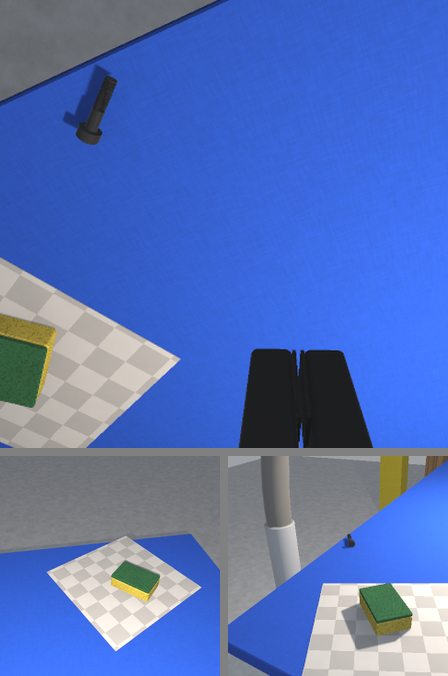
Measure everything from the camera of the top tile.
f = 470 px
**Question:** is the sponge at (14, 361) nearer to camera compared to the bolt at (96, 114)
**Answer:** no

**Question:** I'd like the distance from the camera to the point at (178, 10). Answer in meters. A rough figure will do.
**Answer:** I'd estimate 1.06 m.

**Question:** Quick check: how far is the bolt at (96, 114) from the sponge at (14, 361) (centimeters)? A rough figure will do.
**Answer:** Around 28 cm, point to point.

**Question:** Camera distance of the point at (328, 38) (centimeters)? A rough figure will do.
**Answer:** Looks like 35 cm.

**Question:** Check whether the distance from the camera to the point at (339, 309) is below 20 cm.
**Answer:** no

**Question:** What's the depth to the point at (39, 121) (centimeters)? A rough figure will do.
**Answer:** 40 cm.

